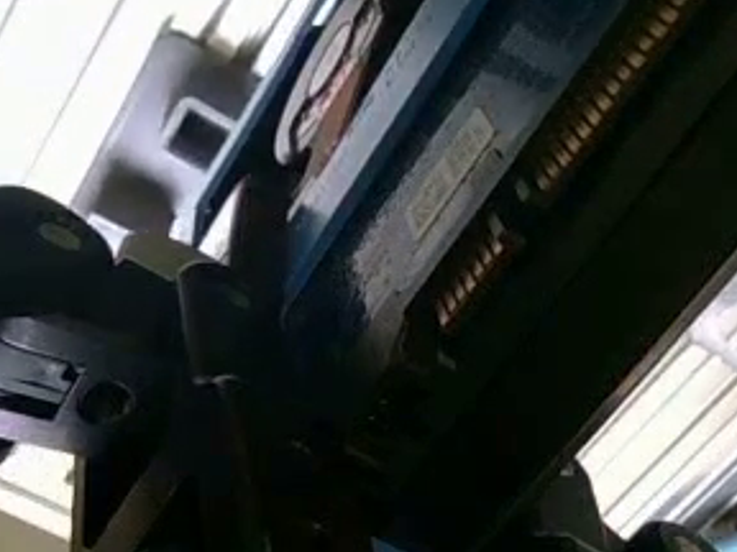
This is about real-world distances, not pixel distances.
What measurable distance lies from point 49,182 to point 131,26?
8.8 cm

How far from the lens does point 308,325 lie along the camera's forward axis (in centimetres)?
12.8

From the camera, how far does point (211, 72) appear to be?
1.508ft

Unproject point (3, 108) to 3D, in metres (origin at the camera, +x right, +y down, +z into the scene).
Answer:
(-0.170, -0.078, 0.468)

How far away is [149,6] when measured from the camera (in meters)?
0.450

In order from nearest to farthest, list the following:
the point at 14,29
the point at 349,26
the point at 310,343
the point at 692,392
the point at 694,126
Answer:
the point at 694,126
the point at 310,343
the point at 349,26
the point at 14,29
the point at 692,392

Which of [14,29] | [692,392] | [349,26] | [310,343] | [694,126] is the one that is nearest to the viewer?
[694,126]

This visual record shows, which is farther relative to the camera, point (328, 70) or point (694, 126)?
point (328, 70)

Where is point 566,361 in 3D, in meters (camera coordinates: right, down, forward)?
(0.020, 0.009, 0.106)

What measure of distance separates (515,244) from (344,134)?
0.052 meters

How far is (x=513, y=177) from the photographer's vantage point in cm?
10.4

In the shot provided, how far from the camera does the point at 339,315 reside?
12.3cm

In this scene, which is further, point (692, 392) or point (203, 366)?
point (692, 392)

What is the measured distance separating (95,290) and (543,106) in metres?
0.050

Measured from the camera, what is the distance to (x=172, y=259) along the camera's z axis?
5.03 inches

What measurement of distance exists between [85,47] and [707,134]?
40.4cm

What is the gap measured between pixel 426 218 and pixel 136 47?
14.71 inches

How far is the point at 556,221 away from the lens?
0.336 feet

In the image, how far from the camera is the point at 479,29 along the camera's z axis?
0.124 meters

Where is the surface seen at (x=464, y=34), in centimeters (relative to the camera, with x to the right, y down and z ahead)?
(1.2, -2.9, 12.6)

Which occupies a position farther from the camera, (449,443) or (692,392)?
(692,392)

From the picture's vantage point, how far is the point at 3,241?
10.2 cm

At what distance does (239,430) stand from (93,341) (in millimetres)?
22
